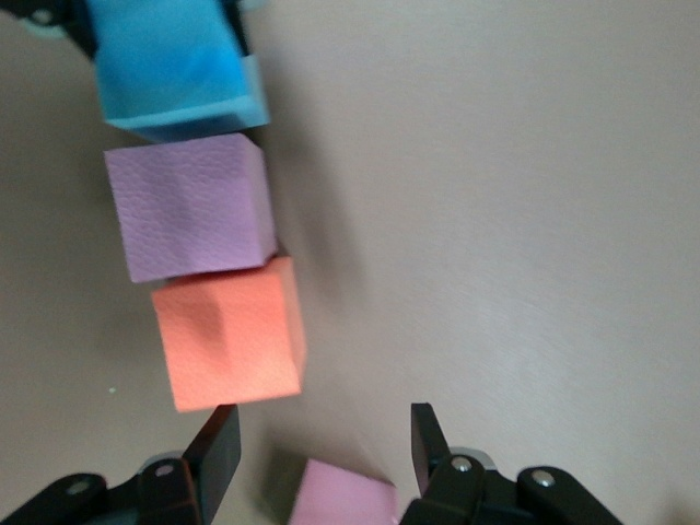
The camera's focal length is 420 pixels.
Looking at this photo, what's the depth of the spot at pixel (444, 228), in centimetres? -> 24.7 centimetres from the camera.
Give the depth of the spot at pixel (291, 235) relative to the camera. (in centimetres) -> About 25.1 centimetres from the camera.
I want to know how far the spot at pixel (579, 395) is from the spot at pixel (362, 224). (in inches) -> It comes to 6.7 inches.
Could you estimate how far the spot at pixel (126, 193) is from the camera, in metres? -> Close to 0.187 metres.
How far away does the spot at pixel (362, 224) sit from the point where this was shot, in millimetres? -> Somewhere near 249 millimetres.
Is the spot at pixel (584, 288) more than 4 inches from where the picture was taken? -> yes
